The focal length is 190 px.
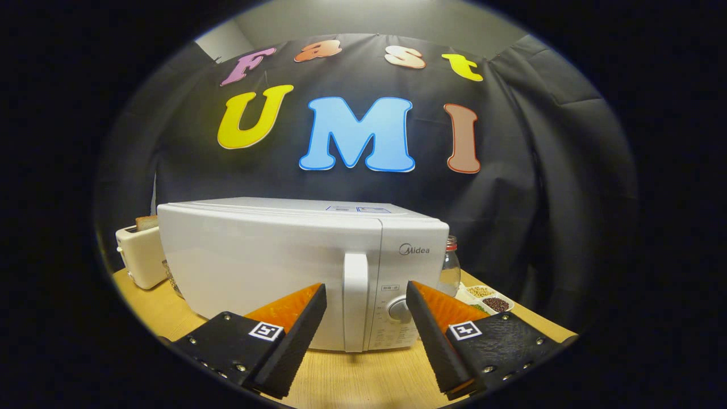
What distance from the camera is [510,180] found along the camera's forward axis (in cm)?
50.9

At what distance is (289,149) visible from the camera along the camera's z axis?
494mm

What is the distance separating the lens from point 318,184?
508 millimetres

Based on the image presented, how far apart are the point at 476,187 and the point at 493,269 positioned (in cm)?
35.6

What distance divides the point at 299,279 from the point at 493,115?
83.5cm

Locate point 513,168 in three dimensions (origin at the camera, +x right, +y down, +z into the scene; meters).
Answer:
(0.523, -0.180, 0.505)

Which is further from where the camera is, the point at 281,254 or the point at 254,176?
the point at 254,176

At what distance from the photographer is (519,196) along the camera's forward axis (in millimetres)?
501

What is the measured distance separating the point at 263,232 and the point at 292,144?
1.476ft

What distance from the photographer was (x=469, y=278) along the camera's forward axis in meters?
0.459

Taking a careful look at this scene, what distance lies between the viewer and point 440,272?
0.177 meters

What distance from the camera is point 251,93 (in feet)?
1.529

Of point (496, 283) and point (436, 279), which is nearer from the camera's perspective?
point (436, 279)

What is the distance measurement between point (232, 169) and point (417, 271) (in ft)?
2.096

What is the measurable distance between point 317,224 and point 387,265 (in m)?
0.077

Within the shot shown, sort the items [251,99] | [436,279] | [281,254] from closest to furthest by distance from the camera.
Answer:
[281,254] → [436,279] → [251,99]

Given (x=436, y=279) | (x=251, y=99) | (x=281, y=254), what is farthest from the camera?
(x=251, y=99)

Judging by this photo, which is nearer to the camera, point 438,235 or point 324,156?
point 438,235

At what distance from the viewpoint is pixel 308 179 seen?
19.92 inches

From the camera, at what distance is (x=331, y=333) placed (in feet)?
0.577

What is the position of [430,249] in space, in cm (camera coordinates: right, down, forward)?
(5.9, 4.1, 17.0)

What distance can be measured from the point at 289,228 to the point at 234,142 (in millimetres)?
587

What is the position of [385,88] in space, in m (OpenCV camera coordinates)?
(0.056, -0.478, 0.495)
